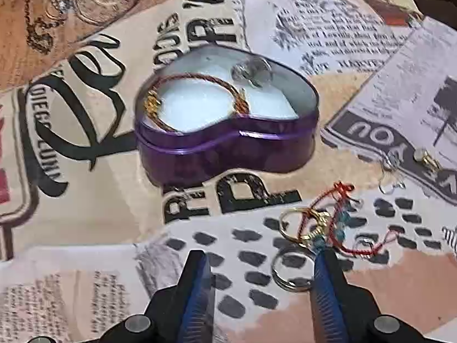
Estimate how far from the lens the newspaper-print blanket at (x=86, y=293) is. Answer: 13.2 cm.
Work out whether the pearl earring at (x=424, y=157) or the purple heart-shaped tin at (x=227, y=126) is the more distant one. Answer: The pearl earring, I'd say.
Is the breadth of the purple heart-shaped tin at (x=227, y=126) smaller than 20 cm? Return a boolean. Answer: true
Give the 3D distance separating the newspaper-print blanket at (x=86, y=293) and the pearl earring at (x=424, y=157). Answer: About 20.5 cm, straight-line.
